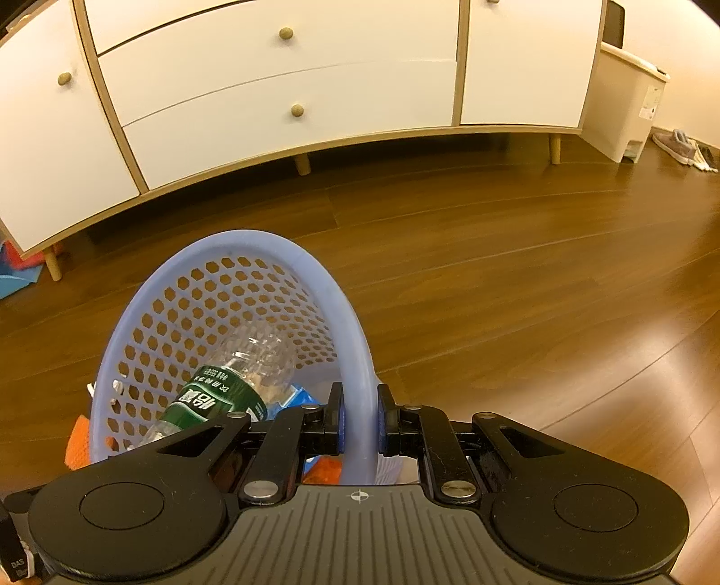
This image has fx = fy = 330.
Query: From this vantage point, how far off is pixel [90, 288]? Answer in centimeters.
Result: approximately 52.6 centimeters
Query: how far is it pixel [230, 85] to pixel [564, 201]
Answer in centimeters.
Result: approximately 69.9 centimeters
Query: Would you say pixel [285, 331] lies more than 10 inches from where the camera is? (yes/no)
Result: no
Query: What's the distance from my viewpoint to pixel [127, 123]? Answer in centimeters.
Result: approximately 37.1 centimeters
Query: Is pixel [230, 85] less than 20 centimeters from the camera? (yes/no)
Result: no
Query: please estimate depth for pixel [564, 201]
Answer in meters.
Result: approximately 0.626 meters
